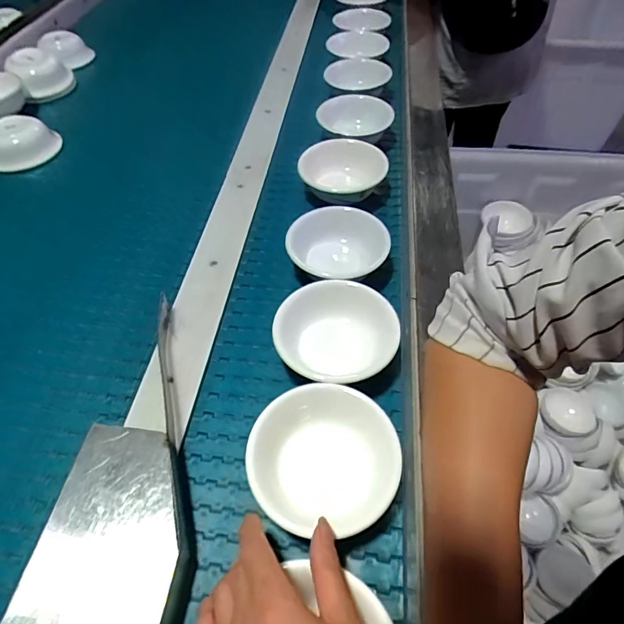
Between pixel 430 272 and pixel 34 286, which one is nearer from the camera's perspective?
pixel 430 272

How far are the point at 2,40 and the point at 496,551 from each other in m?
1.220

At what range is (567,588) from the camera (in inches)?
33.63

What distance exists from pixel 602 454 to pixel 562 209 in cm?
55.9

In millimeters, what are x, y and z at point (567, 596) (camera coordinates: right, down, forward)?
(506, 563, 846)

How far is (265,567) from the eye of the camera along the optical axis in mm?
240

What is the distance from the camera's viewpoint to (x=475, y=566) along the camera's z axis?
0.251 m

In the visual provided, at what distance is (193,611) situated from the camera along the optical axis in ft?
0.988

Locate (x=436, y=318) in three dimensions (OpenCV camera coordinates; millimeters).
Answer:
(98, 5, 336)

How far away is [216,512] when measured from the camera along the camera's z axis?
34.1 centimetres

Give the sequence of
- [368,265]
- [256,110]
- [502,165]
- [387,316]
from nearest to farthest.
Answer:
[387,316] → [368,265] → [256,110] → [502,165]

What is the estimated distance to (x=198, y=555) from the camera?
32.4cm

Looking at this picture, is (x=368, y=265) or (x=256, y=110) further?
(x=256, y=110)

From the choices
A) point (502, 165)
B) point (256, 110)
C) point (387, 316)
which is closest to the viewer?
point (387, 316)

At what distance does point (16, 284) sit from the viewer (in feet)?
1.617

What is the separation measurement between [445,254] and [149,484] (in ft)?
1.151

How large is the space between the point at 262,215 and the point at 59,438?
0.334 meters

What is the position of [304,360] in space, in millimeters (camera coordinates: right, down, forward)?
(-7, 43, 377)

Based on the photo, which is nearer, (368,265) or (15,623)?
(15,623)

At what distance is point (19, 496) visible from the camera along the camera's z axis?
1.150ft

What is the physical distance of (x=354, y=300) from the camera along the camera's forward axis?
1.366ft

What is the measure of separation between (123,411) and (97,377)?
0.049m

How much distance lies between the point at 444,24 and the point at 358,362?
0.916m
